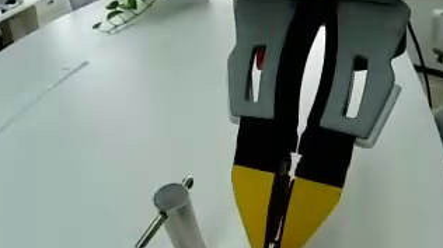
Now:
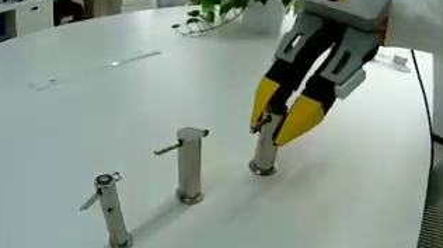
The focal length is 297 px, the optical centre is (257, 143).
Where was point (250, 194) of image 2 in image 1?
hidden
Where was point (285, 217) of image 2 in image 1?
[317, 244]
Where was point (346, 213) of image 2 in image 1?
[380, 209]
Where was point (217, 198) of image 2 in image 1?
[228, 247]
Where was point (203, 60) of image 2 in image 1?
[137, 55]
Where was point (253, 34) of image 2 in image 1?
[181, 7]
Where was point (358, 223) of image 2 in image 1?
[396, 217]
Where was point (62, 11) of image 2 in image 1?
out of view
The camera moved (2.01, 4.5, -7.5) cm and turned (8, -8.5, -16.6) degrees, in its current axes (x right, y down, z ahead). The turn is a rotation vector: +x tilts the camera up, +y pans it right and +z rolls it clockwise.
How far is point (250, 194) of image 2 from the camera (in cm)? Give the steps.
In image 1: hidden, so can't triangulate
Depth by eye ≈ 27.5 cm
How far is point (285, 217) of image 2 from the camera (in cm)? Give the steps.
In image 1: (317, 244)
Lens distortion: too large to triangulate
Depth by eye ≈ 25.4 cm
